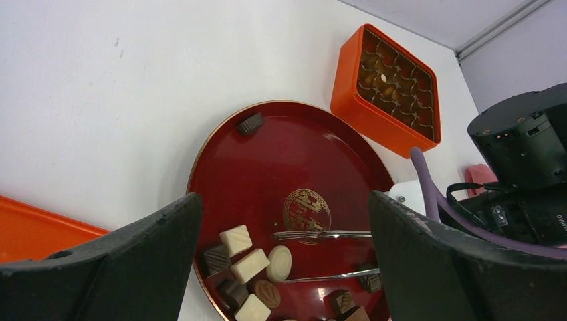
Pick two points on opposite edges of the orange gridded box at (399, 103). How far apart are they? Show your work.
Physical span ~ 20.9 cm
Opposite edges: (339, 59), (440, 133)
Span in pixels = sqrt((440 - 339)**2 + (133 - 59)**2) = 125 px
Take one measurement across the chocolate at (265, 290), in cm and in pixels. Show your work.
Physical span ~ 3.3 cm
Opposite edges: (256, 281), (279, 304)
Span in pixels = sqrt((279 - 256)**2 + (304 - 281)**2) = 33 px
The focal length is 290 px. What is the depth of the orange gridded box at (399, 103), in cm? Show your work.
Depth = focal length * physical span / span in pixels = 290 * 20.9 / 125 = 48.5 cm
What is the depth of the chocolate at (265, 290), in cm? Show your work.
Depth = focal length * physical span / span in pixels = 290 * 3.3 / 33 = 29.0 cm
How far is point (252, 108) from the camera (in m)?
0.35
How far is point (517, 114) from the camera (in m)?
0.20
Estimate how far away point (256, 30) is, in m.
0.44
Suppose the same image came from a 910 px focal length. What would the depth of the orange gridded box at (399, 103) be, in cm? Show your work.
Depth = focal length * physical span / span in pixels = 910 * 20.9 / 125 = 152.2 cm
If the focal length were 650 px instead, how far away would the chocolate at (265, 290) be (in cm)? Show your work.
Depth = focal length * physical span / span in pixels = 650 * 3.3 / 33 = 65.0 cm
